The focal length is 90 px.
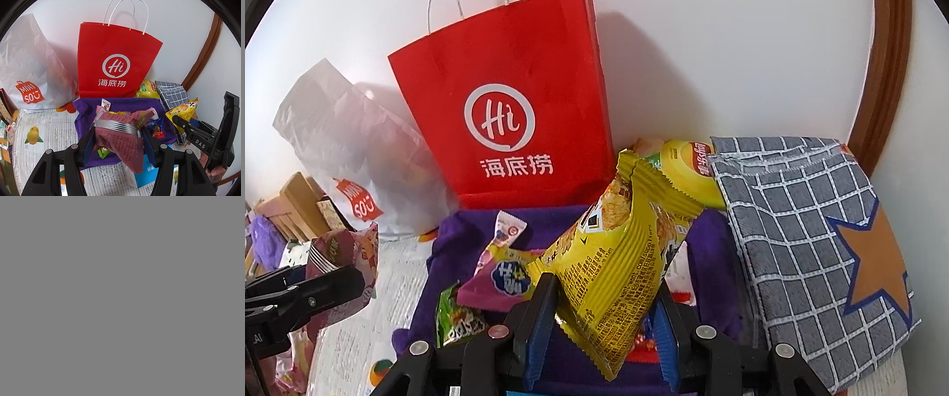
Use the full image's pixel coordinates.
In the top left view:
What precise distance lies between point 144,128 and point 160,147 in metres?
0.038

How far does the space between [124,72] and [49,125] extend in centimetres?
30.4

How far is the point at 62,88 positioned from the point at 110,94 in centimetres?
17.4

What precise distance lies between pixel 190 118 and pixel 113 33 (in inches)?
11.06

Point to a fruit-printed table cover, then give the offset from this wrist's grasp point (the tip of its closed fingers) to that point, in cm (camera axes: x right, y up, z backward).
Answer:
(45, 132), offset (-23.6, -5.6, -8.8)

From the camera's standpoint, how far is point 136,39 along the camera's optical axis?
0.635 feet

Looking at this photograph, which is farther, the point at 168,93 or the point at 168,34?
the point at 168,93

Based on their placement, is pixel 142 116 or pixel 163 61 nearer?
pixel 142 116

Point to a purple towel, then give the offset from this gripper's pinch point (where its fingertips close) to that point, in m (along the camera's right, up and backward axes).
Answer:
[89,108], offset (-0.097, 0.022, -0.163)

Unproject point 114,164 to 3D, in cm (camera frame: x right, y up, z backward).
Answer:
(-1.1, -16.7, -22.3)

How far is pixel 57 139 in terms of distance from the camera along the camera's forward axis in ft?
0.732

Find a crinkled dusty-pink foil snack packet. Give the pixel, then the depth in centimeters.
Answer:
(120,135), 9.4 centimeters

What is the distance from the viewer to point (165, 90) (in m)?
0.446

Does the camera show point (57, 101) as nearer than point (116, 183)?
No

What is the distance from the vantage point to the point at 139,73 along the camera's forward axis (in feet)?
0.966

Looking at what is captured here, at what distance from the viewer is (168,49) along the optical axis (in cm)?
35.0

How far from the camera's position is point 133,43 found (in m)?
0.204

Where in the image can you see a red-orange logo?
(30, 92)

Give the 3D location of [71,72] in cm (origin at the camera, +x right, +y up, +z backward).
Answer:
(-19.4, 13.3, -33.0)

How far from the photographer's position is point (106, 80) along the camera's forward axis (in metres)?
0.293

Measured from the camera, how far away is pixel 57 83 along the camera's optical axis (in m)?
0.217

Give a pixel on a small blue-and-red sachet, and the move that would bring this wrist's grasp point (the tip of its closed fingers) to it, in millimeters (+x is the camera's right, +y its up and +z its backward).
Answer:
[155, 127], offset (127, -42, -167)
